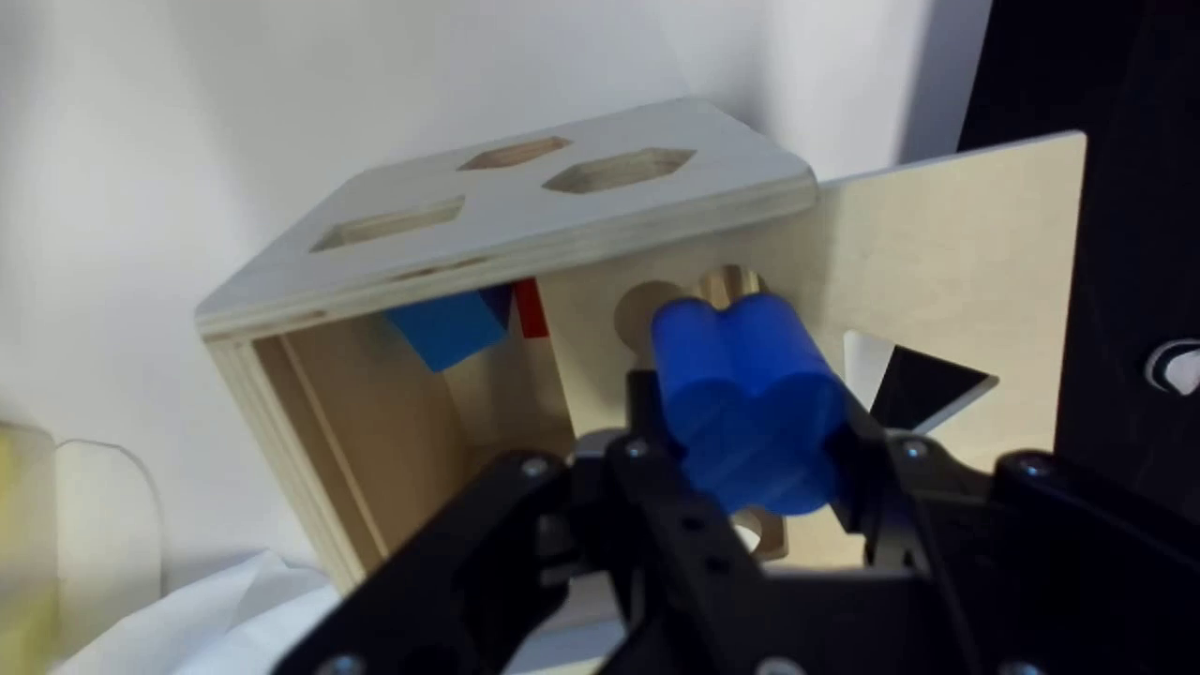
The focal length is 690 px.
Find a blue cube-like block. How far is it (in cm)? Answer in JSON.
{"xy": [456, 324], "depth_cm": 22.5}
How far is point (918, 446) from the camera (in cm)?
12.6
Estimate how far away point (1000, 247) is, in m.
0.169
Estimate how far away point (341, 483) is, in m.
0.184
